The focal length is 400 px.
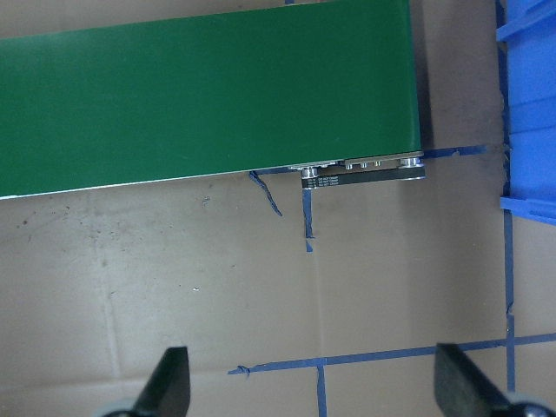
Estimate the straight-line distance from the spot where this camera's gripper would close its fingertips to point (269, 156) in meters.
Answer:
0.260

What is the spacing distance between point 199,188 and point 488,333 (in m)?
0.394

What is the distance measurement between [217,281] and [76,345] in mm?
190

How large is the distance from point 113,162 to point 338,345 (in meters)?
0.332

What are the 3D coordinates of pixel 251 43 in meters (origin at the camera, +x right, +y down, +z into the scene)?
(-0.027, -0.158, 0.386)

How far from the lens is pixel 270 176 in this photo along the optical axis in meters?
0.470

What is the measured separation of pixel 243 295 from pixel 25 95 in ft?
1.018

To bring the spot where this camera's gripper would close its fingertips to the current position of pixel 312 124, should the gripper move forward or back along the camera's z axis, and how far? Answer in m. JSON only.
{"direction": "forward", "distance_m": 0.234}

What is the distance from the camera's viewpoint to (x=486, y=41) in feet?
1.501

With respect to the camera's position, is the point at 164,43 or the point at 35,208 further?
the point at 35,208

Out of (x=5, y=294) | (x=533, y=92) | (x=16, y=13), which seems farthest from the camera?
(x=5, y=294)

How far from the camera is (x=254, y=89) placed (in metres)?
0.391

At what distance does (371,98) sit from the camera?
394 millimetres

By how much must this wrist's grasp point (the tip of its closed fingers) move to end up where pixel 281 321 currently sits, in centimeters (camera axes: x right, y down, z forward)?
(-1.0, 7.9, 33.0)

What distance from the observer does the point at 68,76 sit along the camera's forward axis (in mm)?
386

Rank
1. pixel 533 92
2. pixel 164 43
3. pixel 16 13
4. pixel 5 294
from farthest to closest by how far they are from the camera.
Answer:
1. pixel 5 294
2. pixel 16 13
3. pixel 533 92
4. pixel 164 43

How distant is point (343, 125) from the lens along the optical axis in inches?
15.54

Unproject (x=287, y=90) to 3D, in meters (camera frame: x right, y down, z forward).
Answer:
(0.008, -0.114, 0.392)

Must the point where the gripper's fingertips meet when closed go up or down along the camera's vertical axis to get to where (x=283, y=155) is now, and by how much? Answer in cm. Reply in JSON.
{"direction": "up", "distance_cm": 11.0}

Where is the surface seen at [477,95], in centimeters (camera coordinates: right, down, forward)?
(22.7, -13.1, 46.4)

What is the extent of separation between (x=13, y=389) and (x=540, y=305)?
65.7cm

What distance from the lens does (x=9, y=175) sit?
0.393m

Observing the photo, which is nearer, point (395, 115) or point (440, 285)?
point (395, 115)

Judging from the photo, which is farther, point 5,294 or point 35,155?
point 5,294

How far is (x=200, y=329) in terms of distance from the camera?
1.606 feet

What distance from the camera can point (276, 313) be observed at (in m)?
0.489

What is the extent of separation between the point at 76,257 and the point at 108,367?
140mm
